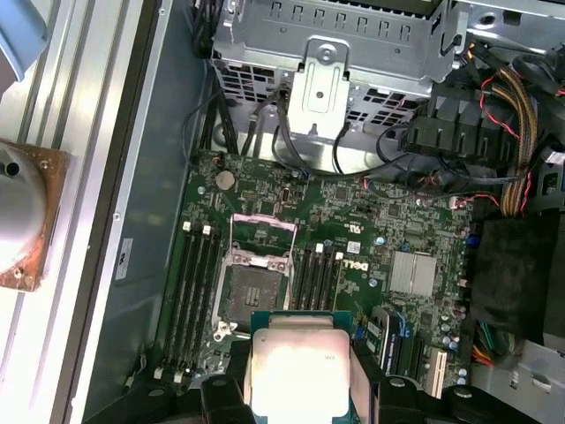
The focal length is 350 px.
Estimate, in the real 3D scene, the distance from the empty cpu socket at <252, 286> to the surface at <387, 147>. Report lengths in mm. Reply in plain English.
My estimate is 213 millimetres.
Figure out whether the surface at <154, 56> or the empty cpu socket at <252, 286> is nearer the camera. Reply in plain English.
It's the surface at <154, 56>.
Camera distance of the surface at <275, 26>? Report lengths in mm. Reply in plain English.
Close to 300 millimetres.
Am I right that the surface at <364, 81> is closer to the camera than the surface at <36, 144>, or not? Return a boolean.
true
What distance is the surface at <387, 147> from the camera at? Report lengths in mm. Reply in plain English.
Approximately 392 millimetres.
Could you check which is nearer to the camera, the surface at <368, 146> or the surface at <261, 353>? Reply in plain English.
I'd say the surface at <261, 353>.
